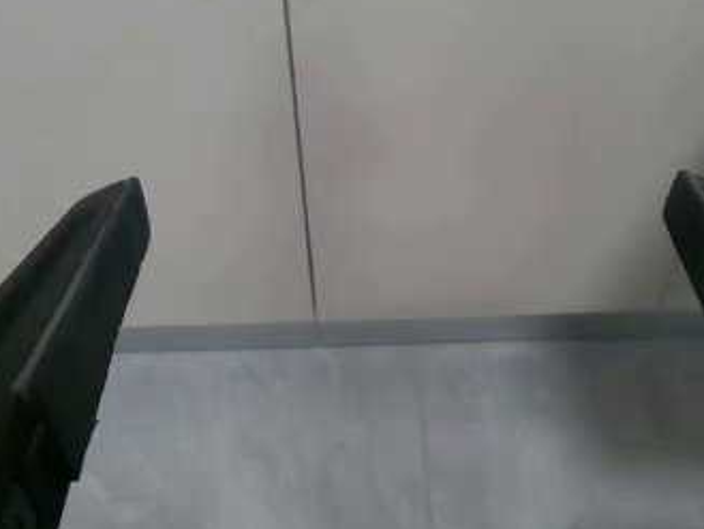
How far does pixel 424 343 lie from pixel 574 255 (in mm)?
235

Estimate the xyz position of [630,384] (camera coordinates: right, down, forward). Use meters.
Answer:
(0.339, 0.146, 0.849)

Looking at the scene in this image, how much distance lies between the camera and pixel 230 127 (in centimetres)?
62.0

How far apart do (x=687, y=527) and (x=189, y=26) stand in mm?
693

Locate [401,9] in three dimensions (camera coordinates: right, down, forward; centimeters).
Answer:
(3.9, -20.6, 55.1)

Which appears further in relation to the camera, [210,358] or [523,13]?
[210,358]

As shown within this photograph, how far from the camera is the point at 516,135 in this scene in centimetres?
63.9

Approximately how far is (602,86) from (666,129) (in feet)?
0.28

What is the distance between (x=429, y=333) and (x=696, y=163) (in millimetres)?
374

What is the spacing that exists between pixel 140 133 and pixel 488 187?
1.091 ft

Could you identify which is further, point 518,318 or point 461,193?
point 518,318

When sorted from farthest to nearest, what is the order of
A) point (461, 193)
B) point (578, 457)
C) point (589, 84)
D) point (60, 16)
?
1. point (578, 457)
2. point (461, 193)
3. point (589, 84)
4. point (60, 16)

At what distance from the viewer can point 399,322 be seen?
87.9 centimetres

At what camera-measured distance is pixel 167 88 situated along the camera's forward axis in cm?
58.8

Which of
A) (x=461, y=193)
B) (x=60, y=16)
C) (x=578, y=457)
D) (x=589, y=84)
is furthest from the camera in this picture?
(x=578, y=457)

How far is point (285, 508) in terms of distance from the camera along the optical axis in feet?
2.47

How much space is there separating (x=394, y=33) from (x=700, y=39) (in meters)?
0.26

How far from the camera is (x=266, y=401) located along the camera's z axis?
0.84 metres

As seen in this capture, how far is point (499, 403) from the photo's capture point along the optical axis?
0.84 m

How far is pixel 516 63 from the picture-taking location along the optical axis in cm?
58.7

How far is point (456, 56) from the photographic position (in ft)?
1.91

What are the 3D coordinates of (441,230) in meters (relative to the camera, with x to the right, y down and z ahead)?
(0.092, -0.036, 0.716)

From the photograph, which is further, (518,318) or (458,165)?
(518,318)
